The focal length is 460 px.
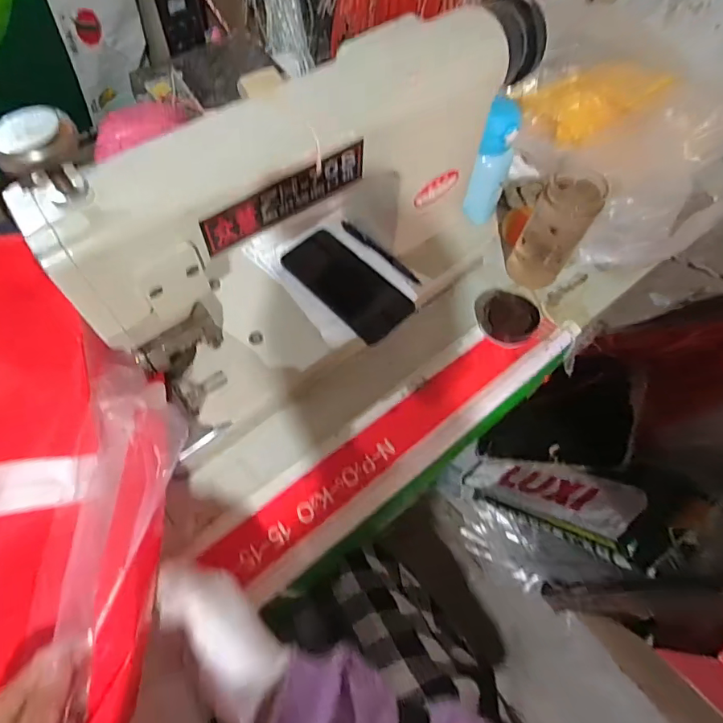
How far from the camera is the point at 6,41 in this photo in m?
1.01

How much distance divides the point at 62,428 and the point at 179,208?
21.0cm

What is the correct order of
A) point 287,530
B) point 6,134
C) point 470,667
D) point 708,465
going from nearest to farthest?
point 6,134, point 287,530, point 470,667, point 708,465

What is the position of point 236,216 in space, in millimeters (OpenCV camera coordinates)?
(-102, -119, 353)

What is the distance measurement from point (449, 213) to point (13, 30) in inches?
50.09

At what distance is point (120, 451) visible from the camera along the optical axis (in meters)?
0.38

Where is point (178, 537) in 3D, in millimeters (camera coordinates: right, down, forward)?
(-190, 175, 472)

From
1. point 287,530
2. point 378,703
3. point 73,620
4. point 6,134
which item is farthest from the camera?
point 287,530

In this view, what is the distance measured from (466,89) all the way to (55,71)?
1325 millimetres

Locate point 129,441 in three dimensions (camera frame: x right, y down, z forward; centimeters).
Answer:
(-19.9, 6.6, 38.1)

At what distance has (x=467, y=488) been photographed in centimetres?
116.5

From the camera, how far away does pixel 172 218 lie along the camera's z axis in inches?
12.54

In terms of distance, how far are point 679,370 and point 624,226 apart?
44.6 centimetres

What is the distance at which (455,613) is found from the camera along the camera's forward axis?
3.488 feet

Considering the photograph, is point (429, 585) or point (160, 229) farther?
point (429, 585)

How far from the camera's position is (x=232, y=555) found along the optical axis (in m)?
0.46

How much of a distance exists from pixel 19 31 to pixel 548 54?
4.157 feet

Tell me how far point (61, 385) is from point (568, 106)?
669mm

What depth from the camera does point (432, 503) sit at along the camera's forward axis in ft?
3.76

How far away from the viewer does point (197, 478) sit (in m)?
0.49

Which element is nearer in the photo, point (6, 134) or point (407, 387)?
point (6, 134)

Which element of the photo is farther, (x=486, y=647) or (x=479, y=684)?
(x=486, y=647)

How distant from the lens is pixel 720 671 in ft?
2.31
